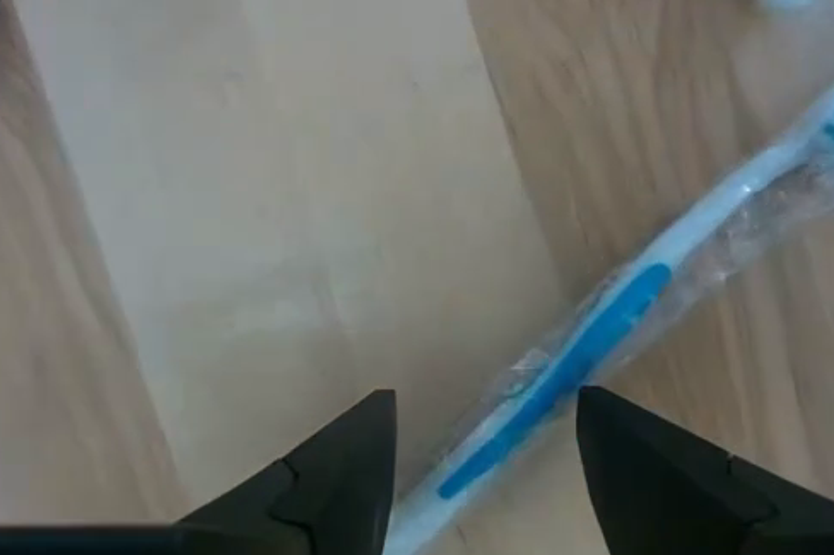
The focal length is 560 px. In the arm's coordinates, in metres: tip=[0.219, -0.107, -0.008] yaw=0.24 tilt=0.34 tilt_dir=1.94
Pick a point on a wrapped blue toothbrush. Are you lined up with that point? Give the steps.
Wrapped blue toothbrush: at (626, 333)
Where the gripper would land: (493, 408)
Error right in the image ≈ 0.025 m
Error up in the image ≈ 0.015 m
Image right, in the arm's axes = (cos(yaw), sin(yaw)) = (cos(0.24), sin(0.24)) = (0.971, 0.238)
Image up, in the arm's axes = (-sin(yaw), cos(yaw)) = (-0.238, 0.971)
Move = error right * image right + error up * image up = 0.025 * (0.971, 0.238) + 0.015 * (-0.238, 0.971) = (0.021, 0.021) m
Target = tip + move = (0.219, -0.107) + (0.021, 0.021) = (0.240, -0.086) m
Length of the move = sqrt(0.021^2 + 0.021^2) = 0.030 m
Lined up (within 0.02 m)? 0.030 >= 0.02, so no
